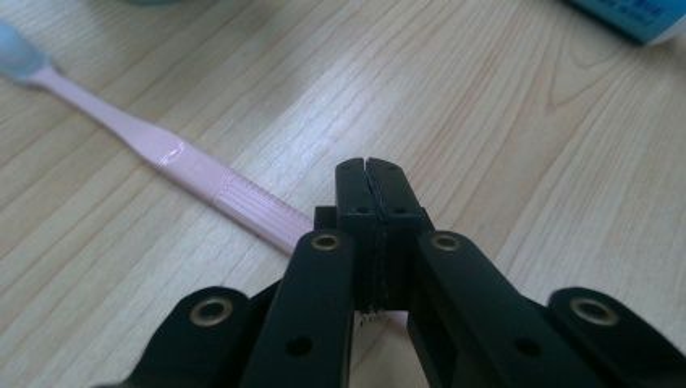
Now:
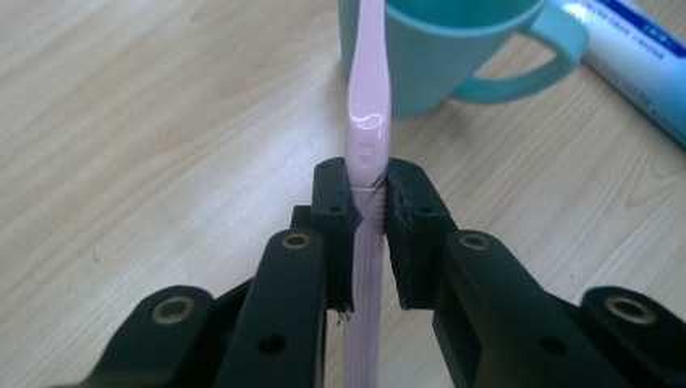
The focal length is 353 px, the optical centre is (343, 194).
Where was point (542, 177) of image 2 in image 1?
[408, 76]
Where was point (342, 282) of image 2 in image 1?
on the gripper
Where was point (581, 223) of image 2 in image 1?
[482, 140]
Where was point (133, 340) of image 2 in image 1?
on the gripper
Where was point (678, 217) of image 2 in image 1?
[626, 118]
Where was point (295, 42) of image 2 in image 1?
out of view
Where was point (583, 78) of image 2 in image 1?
out of view
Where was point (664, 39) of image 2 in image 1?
out of view
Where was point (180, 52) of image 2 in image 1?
out of view
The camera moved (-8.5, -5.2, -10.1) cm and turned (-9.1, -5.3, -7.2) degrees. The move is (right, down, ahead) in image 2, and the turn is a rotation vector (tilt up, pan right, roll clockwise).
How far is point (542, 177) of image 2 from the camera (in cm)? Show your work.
Same point in image 1: (408, 76)
Lens distortion: small
Corrected for the turn = (408, 76) rotated by (9.1, 5.3, 7.2) degrees = (468, 18)
Parallax in y = 18 − 177 = -159 px
Pixels from centre = 18 − 194 = -176 px
Depth = (focal length × move down − pixels from centre × move ahead) / parallax = (353 × (-5.2) − (-176) × (-10.1)) / (-159) = (-1835.6 − 1777.6) / (-159) = -3613.2 / (-159) = 22.7 cm
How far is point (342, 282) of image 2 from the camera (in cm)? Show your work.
Same point in image 1: it moves with the camera, so can't triangulate
Estimated depth ≈ 8.1 cm
